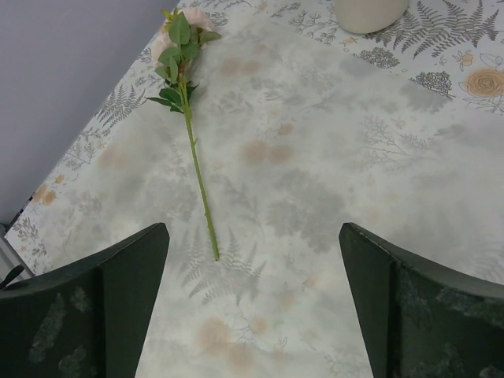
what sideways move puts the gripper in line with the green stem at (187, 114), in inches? 4.0 in left, approximately.
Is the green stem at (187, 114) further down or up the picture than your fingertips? In the picture, the green stem at (187, 114) appears further up.
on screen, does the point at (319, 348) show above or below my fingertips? The point at (319, 348) appears below the fingertips in the image.
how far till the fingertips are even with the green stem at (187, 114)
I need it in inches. 12.7 in in the pointing direction.
